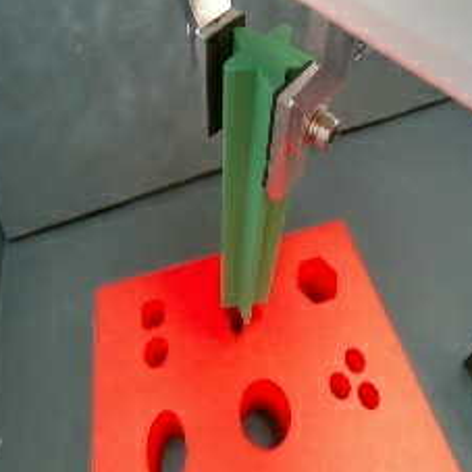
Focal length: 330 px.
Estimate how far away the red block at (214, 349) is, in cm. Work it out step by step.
Real size ≈ 23.5 cm
Opposite edges: (96, 349), (400, 349)
Size in the image = 400 - 96 = 304 px
Depth = focal length × real size / size in the image = 330 × 23.5 / 304 = 25.5 cm
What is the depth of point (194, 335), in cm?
25.7
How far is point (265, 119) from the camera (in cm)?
12.4
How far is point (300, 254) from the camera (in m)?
0.294
